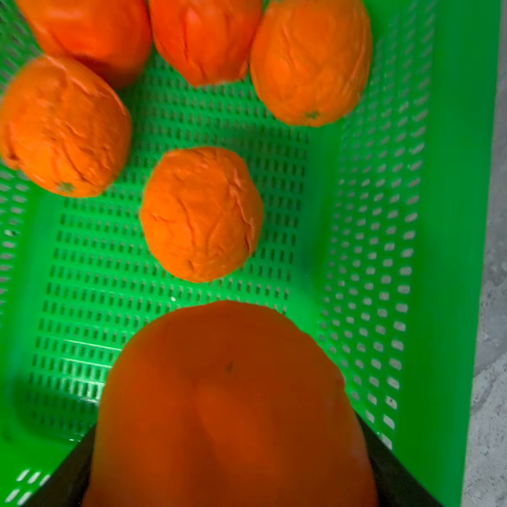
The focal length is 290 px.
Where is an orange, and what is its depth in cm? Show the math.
Position in the image: (62, 120)
Opposite edges: (32, 180), (98, 76)
Size in the image = √((98 − 32)² + (180 − 76)²) = 123 px
Actual size ≈ 6.5 cm
Depth = focal length × actual size ÷ size in the image = 290 × 6.5 ÷ 123 = 15.3 cm
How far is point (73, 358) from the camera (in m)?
0.193
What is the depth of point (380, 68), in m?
0.166
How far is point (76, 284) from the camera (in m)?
0.196
